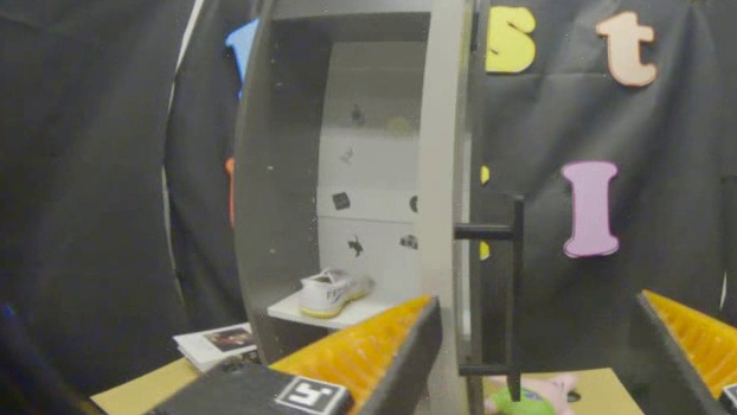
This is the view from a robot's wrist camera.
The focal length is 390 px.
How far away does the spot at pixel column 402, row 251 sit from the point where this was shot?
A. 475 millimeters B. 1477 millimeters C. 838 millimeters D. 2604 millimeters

C

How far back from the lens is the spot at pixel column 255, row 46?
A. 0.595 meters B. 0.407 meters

A

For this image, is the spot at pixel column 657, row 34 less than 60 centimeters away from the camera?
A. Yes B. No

B

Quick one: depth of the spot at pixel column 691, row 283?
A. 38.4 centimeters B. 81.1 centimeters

B

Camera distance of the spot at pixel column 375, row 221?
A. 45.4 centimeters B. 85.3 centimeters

B

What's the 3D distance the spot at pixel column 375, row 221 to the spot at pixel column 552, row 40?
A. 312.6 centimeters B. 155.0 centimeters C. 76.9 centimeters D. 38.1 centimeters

C

